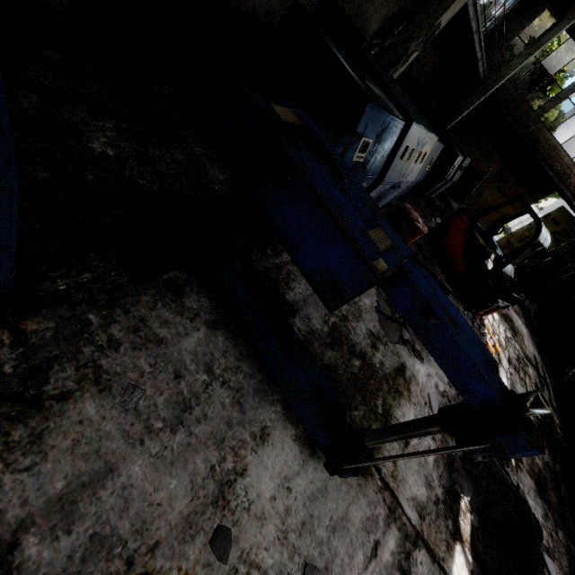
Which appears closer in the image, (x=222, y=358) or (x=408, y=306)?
(x=408, y=306)

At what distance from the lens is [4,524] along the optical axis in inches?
52.9

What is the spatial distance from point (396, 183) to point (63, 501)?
565 centimetres

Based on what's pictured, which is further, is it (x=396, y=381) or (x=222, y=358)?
(x=396, y=381)

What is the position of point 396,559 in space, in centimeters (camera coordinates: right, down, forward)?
(99, 246, 260)

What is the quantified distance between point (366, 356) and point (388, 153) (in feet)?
9.51

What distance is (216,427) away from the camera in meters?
2.16

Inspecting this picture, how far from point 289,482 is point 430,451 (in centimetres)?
114

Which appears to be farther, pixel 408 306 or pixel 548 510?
pixel 548 510

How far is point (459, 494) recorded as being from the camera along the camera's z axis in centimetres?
364

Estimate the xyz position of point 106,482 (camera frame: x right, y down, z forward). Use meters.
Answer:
(-1.03, 1.10, 1.63)

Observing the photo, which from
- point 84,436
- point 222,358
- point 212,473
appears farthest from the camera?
point 222,358

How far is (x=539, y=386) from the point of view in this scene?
8.67 metres

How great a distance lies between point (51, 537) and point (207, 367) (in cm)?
121

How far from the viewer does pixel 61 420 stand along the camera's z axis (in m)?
1.64

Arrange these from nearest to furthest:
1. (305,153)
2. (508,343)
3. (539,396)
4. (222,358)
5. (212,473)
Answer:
(305,153), (539,396), (212,473), (222,358), (508,343)

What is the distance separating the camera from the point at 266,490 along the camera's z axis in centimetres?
216

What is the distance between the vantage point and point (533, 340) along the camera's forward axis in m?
11.6

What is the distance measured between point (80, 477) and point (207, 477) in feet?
2.45

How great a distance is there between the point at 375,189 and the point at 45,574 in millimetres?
4996

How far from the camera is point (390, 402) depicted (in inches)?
144

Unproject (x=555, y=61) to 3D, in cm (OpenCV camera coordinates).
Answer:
(1769, -1491, 1897)

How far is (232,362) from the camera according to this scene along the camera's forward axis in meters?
2.50
